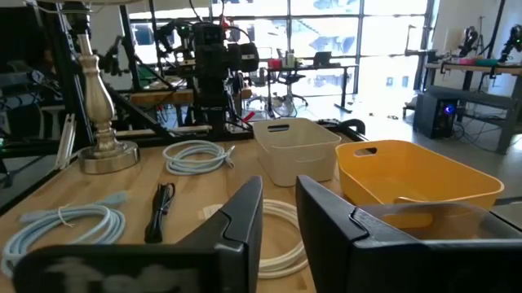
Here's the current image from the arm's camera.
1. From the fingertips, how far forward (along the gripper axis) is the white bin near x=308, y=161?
34.5 cm
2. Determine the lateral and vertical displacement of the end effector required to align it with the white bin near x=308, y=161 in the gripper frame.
7.7 cm right and 13.9 cm down
